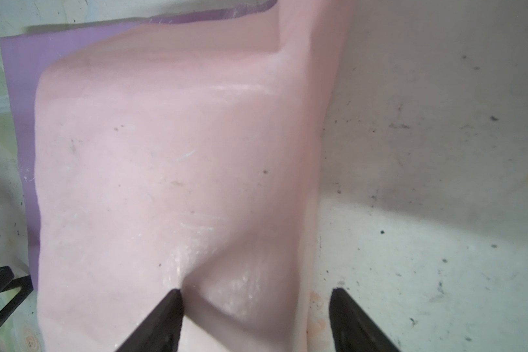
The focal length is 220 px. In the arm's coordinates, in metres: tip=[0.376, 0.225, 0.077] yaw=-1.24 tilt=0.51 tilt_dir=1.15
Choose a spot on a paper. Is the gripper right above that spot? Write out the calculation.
Paper: pixel (170, 155)
Where the gripper would land: (255, 301)
Error right in the picture ≈ -0.030 m
Error up in the picture ≈ 0.059 m
Picture right, in the arm's axes = (cos(yaw), sin(yaw)) = (cos(-1.24), sin(-1.24)) = (0.325, -0.946)
Picture up, in the arm's axes = (-sin(yaw), cos(yaw)) = (0.946, 0.325)
Move = error right × picture right + error up × picture up = -0.030 × (0.325, -0.946) + 0.059 × (0.946, 0.325) = (0.046, 0.048) m
New position = tip + move = (0.376, 0.225) + (0.046, 0.048) = (0.422, 0.273) m
Length of the move = √(0.046² + 0.048²) = 0.066 m
Lined up (within 0.02 m)? 0.066 ≥ 0.02, so no
